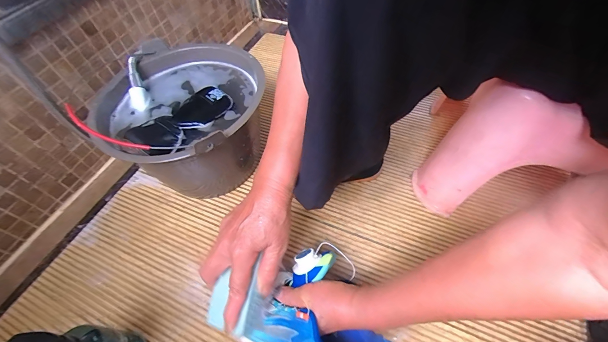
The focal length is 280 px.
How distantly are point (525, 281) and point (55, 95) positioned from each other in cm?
64.4

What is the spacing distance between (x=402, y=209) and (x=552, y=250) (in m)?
0.28

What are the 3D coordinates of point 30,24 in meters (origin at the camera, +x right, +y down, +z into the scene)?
(-0.377, -0.202, 0.391)

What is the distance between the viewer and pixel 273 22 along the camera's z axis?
0.87 m

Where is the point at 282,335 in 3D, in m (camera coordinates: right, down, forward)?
(-0.024, 0.186, 0.321)

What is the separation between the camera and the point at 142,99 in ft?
1.56

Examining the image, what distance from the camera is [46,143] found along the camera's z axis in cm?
46.4

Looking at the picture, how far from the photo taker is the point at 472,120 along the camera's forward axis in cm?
37.7

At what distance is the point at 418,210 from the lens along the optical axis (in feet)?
1.59

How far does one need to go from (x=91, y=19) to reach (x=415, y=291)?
24.19 inches

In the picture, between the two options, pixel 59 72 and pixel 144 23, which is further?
pixel 144 23

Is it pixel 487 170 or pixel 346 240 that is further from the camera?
pixel 346 240

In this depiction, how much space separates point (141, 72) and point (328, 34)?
39.6cm

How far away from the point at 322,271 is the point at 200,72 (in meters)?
0.41

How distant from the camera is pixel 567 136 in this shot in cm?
32.7

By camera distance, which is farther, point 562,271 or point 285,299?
point 285,299

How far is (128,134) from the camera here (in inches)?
15.51

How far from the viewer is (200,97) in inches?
18.51

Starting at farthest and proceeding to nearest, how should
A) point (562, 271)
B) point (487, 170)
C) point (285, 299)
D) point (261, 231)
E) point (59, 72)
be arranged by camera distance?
point (59, 72) → point (487, 170) → point (285, 299) → point (261, 231) → point (562, 271)

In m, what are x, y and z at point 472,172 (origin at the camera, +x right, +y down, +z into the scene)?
(0.239, 0.003, 0.404)

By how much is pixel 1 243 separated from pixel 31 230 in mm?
41

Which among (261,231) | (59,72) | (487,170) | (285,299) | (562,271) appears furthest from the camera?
(59,72)

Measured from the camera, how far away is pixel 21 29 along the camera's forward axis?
38.5 centimetres
